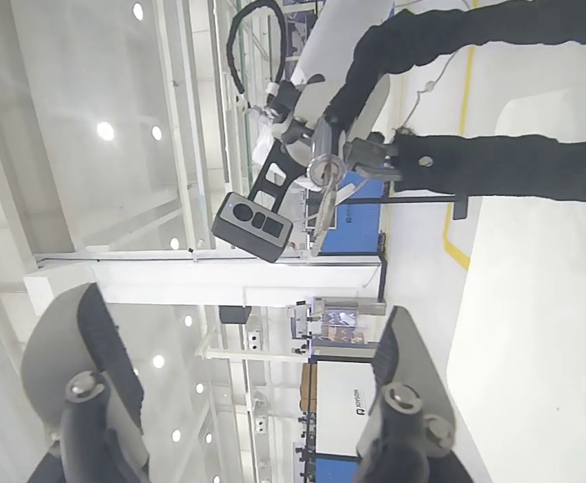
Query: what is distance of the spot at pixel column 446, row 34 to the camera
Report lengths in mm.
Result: about 196mm
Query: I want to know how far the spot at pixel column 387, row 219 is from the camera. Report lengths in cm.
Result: about 473.4cm
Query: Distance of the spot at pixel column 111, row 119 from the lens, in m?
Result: about 4.570m
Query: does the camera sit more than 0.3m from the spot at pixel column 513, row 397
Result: yes
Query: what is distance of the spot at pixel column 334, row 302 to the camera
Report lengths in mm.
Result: about 4923mm
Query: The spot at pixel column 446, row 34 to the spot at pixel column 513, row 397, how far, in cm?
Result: about 54.3cm
